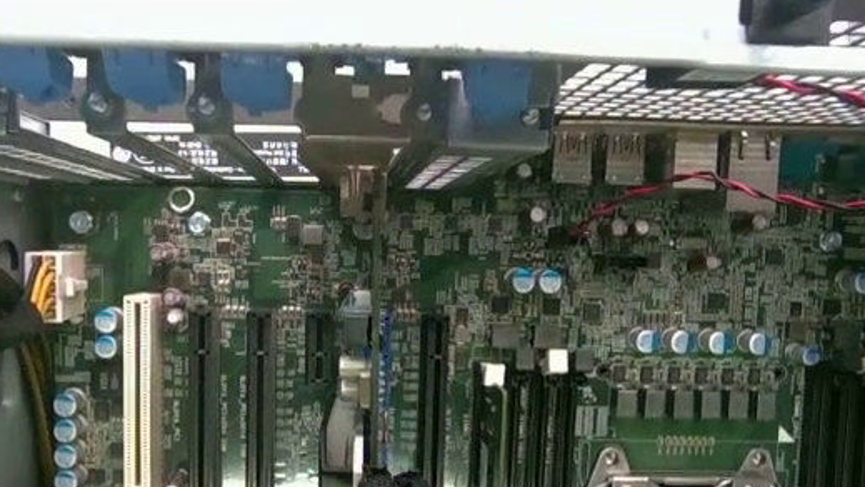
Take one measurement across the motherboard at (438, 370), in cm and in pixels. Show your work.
Real size ≈ 27.7 cm
Edges: (56, 357), (817, 384)
Apparent size = √((817 - 56)² + (384 - 357)²) = 761 px
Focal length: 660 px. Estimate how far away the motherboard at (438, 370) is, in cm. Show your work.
Distance from the camera = focal length × real size / apparent size = 660 × 27.7 / 761 = 24.0 cm
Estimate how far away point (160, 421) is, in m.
0.233
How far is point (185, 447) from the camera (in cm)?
23.7
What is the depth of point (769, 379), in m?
0.241
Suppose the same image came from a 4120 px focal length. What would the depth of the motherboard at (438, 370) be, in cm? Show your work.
Distance from the camera = focal length × real size / apparent size = 4120 × 27.7 / 761 = 150.0 cm
